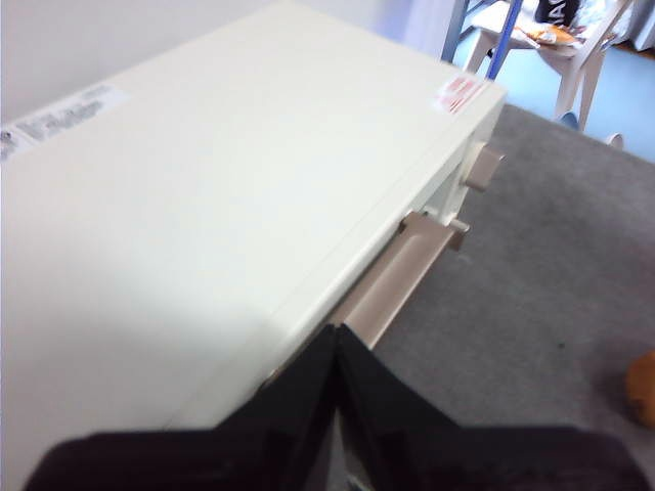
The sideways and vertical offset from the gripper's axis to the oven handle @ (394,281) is 1.1 inches to the right and 0.9 inches down.
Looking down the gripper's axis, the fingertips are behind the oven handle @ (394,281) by 3.9 inches.
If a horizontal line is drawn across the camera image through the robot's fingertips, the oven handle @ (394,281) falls above it.
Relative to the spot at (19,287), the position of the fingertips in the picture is lower.
